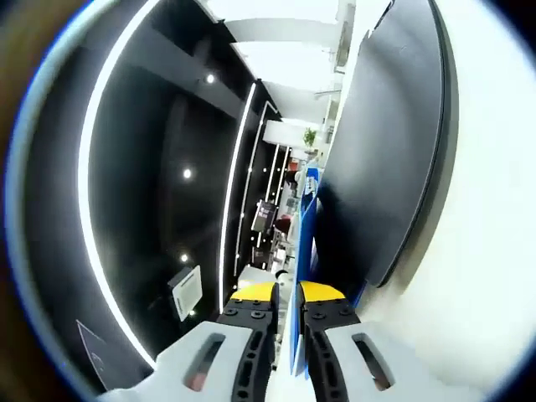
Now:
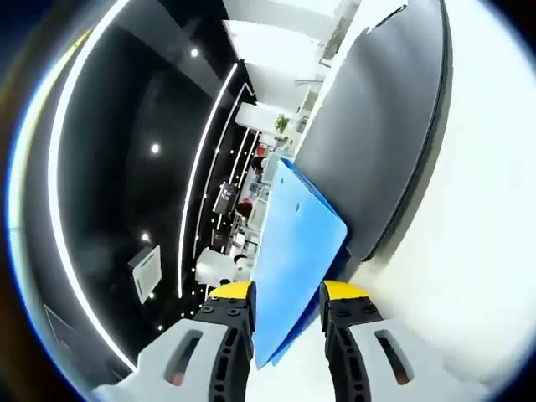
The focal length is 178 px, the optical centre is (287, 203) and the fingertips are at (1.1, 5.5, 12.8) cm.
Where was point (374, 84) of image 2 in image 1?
[388, 86]
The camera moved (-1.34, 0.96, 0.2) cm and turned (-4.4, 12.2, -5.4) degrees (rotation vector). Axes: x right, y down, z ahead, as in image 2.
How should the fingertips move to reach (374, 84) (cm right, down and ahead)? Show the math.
Match in image 1: (388, 86)
Lens distortion: too large to triangulate
Estimated depth ≈ 13.9 cm
Right of the camera ≈ 9.2 cm
Down from the camera ≈ -12.6 cm
From the fingertips = (right, down, depth) - fingertips = (9.2, -12.6, 13.9) - (1.1, 5.5, 12.8) = (8.1, -18.1, 1.1) cm
Between the fingers? no
